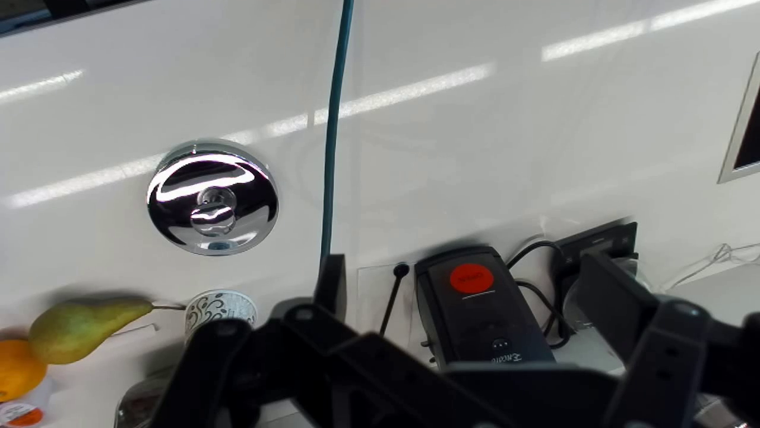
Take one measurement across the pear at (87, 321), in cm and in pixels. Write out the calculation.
True size ≈ 5.1 cm
Edges: (74, 302), (101, 342)
Size in pixels = √((101 − 74)² + (342 − 302)²) = 48 px
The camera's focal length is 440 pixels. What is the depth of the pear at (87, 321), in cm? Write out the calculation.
Depth = focal length × true size ÷ size in pixels = 440 × 5.1 ÷ 48 = 46.8 cm
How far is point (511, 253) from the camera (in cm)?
61.3
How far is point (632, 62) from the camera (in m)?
0.492
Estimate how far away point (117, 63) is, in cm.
37.7
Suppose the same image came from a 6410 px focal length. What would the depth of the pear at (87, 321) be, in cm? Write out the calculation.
Depth = focal length × true size ÷ size in pixels = 6410 × 5.1 ÷ 48 = 681.1 cm
